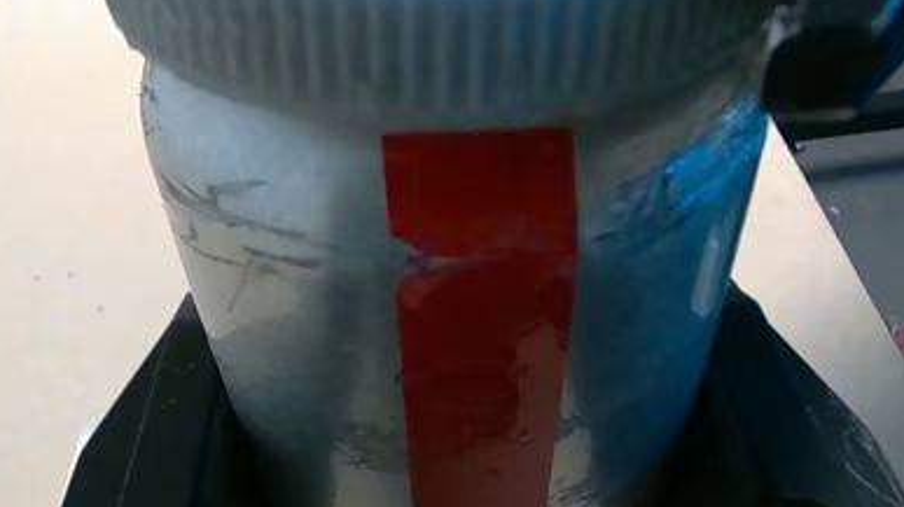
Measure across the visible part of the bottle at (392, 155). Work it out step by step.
Real size ≈ 4.8 cm
Edges: (144, 117), (744, 209)
Size in the image = √((744 - 144)² + (209 - 117)²) = 607 px
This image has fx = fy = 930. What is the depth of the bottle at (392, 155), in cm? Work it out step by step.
Depth = focal length × real size / size in the image = 930 × 4.8 / 607 = 7.4 cm
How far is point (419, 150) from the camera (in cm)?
6.1
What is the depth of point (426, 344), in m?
0.070
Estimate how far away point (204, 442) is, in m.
0.086
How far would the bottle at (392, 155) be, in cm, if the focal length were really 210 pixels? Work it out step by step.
Depth = focal length × real size / size in the image = 210 × 4.8 / 607 = 1.7 cm
